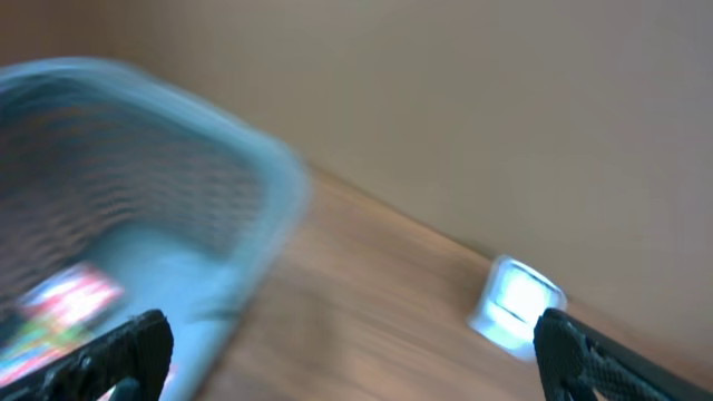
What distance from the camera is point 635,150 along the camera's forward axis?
47.5cm

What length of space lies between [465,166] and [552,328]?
53.2cm

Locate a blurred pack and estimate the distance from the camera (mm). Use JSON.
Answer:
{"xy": [67, 306], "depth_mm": 436}

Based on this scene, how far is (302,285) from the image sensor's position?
59.9cm

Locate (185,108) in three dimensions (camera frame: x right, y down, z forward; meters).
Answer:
(-0.187, -0.101, 0.391)

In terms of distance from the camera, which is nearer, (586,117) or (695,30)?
(695,30)

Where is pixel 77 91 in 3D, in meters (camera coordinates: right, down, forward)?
(-0.295, -0.115, 0.377)

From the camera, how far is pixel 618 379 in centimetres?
6.7

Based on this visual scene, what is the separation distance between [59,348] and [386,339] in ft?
1.397

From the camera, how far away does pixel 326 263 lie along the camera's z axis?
63.6 cm

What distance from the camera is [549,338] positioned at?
0.293ft

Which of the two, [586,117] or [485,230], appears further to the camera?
[485,230]

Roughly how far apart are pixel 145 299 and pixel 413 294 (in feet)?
1.371

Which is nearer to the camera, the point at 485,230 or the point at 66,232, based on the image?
the point at 66,232

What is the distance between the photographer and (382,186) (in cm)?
70.3

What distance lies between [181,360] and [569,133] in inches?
20.56

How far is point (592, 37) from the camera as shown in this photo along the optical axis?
405mm

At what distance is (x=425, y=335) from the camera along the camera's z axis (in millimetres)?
598
